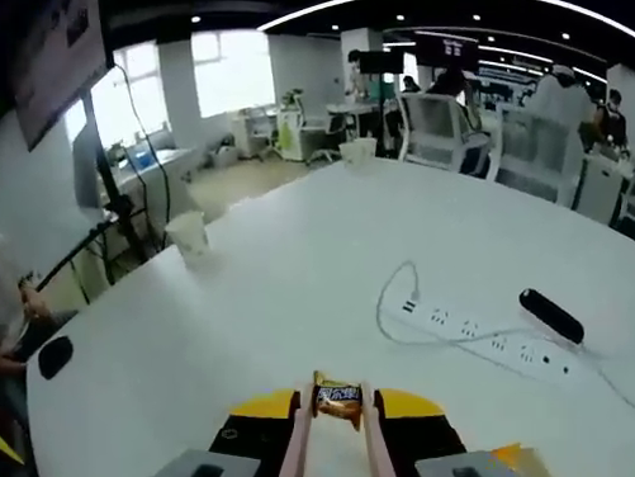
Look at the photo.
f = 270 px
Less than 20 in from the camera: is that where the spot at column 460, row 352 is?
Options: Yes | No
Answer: Yes
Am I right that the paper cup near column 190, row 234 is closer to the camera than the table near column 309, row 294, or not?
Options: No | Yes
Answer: No
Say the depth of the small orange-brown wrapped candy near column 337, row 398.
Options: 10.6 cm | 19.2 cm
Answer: 10.6 cm
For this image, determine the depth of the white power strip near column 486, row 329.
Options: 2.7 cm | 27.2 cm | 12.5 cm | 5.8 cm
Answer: 27.2 cm
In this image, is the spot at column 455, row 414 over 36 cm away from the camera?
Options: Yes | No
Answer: No
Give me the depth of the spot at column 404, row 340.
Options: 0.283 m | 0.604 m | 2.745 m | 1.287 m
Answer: 0.283 m
